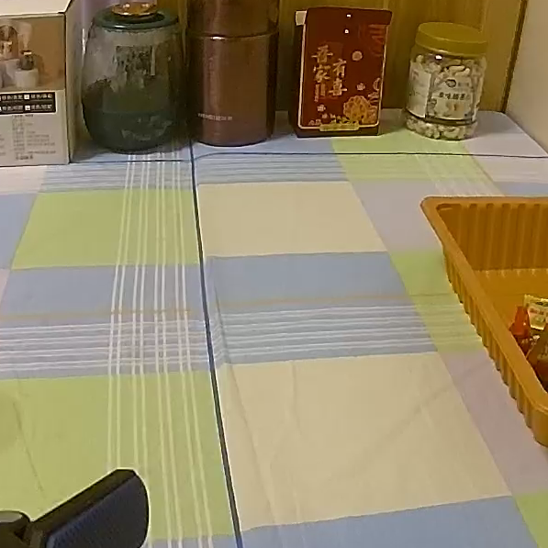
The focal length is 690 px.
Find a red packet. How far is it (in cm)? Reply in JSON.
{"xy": [341, 72], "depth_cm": 79.3}
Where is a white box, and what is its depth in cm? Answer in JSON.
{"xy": [16, 79], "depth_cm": 64.6}
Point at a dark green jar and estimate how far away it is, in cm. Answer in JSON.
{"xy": [130, 79], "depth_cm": 71.2}
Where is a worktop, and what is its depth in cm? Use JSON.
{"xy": [298, 318], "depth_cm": 55.1}
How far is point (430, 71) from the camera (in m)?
0.830
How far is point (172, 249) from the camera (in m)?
0.613
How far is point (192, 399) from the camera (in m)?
0.465
